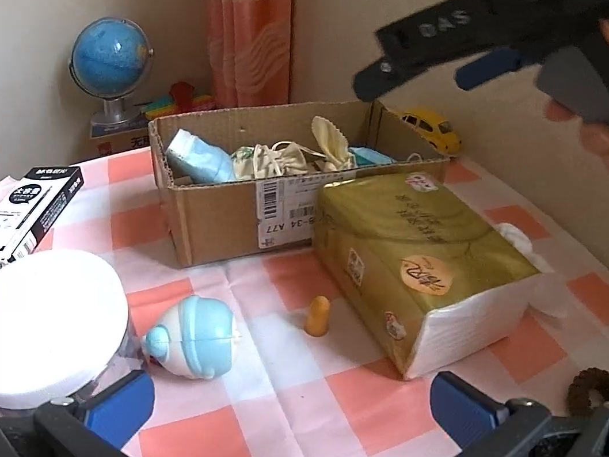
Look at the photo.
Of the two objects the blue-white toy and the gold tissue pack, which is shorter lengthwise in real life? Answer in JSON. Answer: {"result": "blue-white toy"}
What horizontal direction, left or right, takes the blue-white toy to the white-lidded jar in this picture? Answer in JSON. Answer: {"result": "left"}
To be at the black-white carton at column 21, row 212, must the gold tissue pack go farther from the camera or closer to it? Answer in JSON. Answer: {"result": "farther"}
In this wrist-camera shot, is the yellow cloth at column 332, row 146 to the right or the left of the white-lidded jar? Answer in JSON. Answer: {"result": "right"}
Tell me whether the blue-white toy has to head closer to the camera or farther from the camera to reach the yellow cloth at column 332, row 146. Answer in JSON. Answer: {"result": "farther"}
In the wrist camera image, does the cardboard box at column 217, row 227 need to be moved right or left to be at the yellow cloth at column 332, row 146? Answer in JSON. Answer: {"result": "right"}
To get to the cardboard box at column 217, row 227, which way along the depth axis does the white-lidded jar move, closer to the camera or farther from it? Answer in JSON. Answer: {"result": "farther"}
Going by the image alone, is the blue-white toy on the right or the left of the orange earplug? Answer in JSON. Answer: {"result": "left"}
